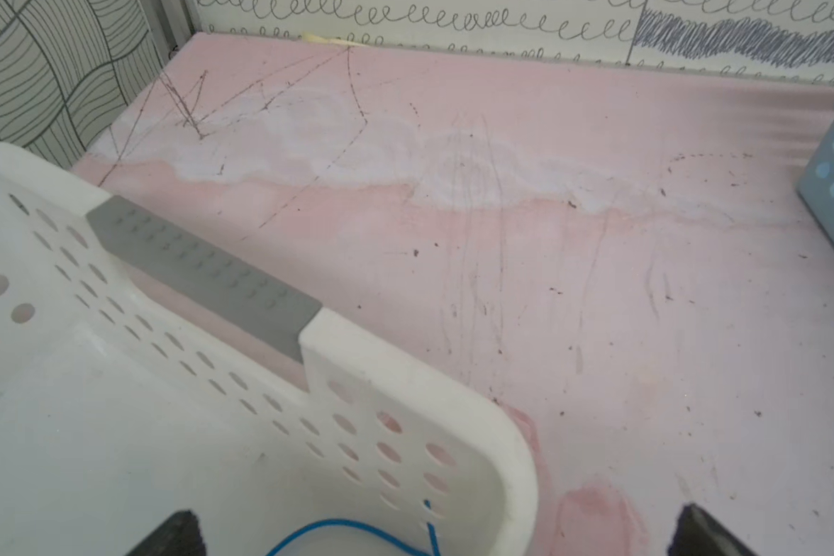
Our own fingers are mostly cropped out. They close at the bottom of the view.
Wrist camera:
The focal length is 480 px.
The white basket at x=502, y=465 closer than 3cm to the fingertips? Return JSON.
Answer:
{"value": true}
